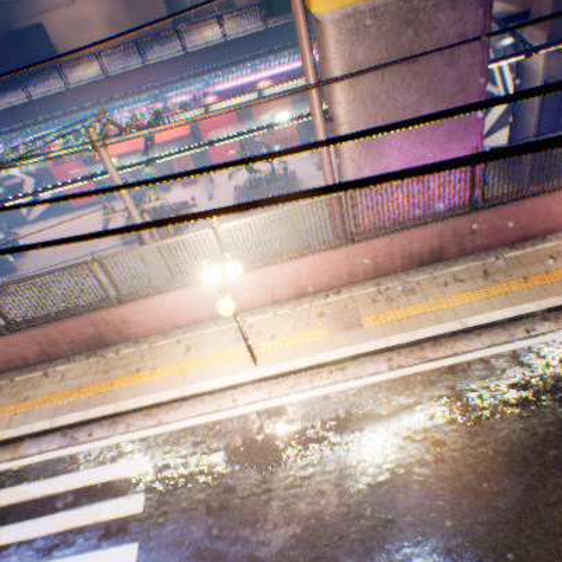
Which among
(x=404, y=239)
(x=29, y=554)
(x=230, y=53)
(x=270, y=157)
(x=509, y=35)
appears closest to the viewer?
(x=270, y=157)

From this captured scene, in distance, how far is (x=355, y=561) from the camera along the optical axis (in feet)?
18.6

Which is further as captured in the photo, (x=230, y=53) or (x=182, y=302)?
(x=230, y=53)

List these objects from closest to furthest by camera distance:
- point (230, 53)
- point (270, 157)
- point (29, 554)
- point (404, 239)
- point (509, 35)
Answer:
point (270, 157)
point (29, 554)
point (404, 239)
point (509, 35)
point (230, 53)

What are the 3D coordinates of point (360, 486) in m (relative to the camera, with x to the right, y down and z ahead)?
(1.23, 3.16, 6.46)

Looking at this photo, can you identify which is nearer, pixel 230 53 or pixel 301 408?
pixel 301 408

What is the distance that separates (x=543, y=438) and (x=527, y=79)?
18294mm

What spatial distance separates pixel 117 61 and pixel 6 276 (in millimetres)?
21247

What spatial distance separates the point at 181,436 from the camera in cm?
802

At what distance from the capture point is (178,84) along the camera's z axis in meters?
25.2

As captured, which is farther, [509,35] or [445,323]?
[509,35]

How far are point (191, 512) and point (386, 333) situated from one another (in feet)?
15.5

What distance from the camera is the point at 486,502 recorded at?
230 inches

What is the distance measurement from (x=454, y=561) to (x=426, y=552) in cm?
35

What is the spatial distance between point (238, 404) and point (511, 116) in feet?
61.1

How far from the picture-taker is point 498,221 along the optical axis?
9.23m

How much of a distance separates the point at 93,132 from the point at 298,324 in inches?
226

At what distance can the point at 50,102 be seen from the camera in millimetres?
28858

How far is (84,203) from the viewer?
1284 inches

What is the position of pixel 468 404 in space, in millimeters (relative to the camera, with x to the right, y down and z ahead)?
(3102, 2065, 7128)

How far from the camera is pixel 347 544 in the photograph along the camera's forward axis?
19.2 ft

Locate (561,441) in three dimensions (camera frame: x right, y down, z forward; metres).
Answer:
(4.14, 2.39, 6.27)

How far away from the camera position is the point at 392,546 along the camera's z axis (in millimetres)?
5696
